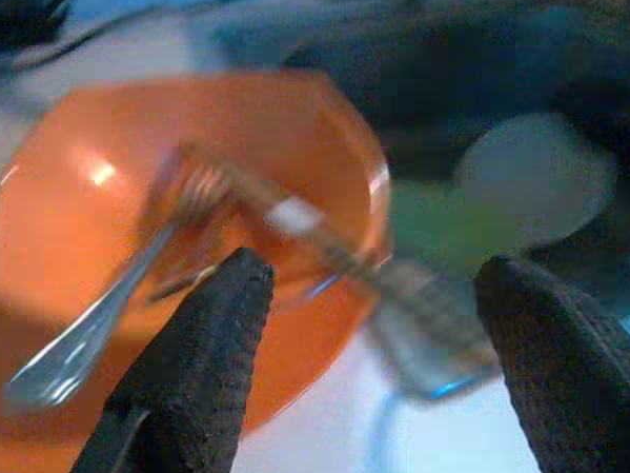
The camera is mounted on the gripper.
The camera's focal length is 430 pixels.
What's the z-distance of pixel (x=140, y=18) from the camera?
(A) 10.9 centimeters
(B) 21.4 centimeters
(C) 42.3 centimeters
(D) 83.4 centimeters
Answer:
C
what's the gap in depth from pixel (x=218, y=385) to pixel (x=306, y=16)
(A) 40.0 centimeters
(B) 27.5 centimeters
Answer:
A
Tell me the distance from the camera to pixel (x=41, y=33).
(A) 54.9 centimeters
(B) 39.2 centimeters
Answer:
B
What's the depth of pixel (x=327, y=15) in this frame?
(A) 68.1 centimeters
(B) 47.4 centimeters
(C) 33.0 centimeters
Answer:
B
What is the true 3D distance from pixel (x=217, y=466) to pixel (x=327, y=15)?
(A) 106.0 centimeters
(B) 49.8 centimeters
Answer:
B
What's the depth of pixel (x=217, y=466) in this frame?
(A) 0.8 centimeters
(B) 3.3 centimeters
(C) 6.7 centimeters
(D) 1.6 centimeters
Answer:
C
